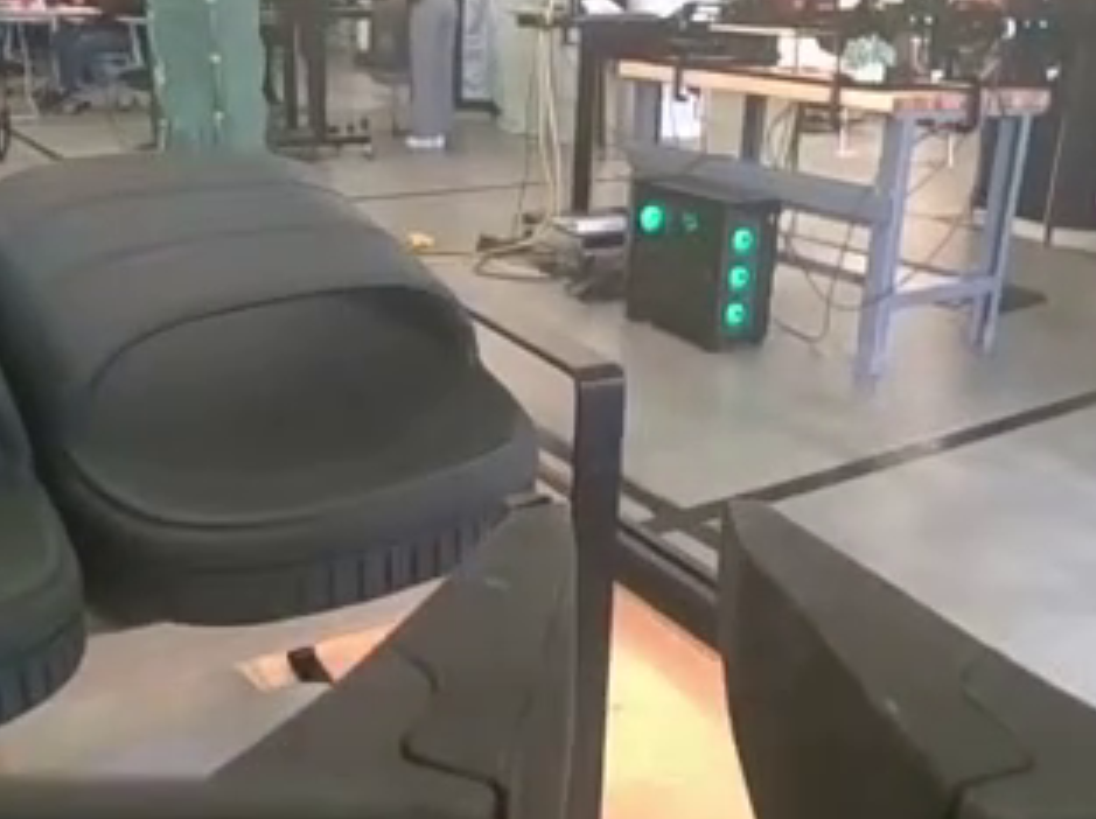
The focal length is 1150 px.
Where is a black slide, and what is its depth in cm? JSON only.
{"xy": [285, 446], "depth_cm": 19.3}
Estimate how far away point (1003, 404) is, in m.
2.705
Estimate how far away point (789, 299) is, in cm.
337.6
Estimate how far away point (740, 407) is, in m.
2.607
